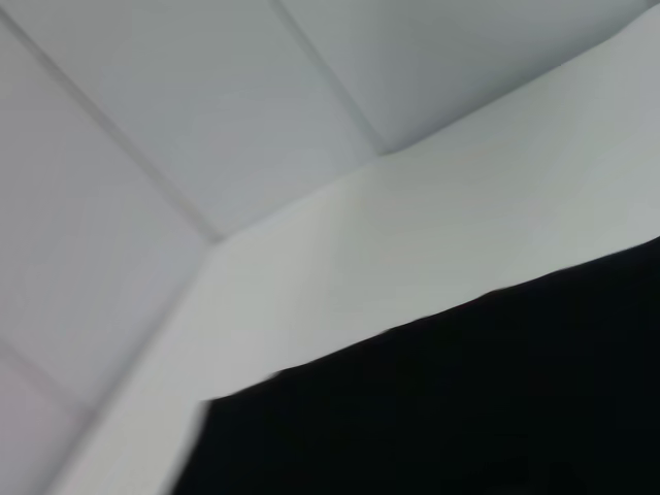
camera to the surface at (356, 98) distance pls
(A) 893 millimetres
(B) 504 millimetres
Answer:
(A) 893 millimetres
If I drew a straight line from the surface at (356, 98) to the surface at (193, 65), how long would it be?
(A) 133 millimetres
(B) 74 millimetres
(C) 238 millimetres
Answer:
(C) 238 millimetres
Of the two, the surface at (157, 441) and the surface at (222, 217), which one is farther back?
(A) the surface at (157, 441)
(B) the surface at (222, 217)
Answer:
(B) the surface at (222, 217)
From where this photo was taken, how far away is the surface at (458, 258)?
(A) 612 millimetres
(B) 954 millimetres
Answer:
(A) 612 millimetres
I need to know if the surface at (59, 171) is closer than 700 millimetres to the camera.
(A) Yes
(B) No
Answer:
(B) No
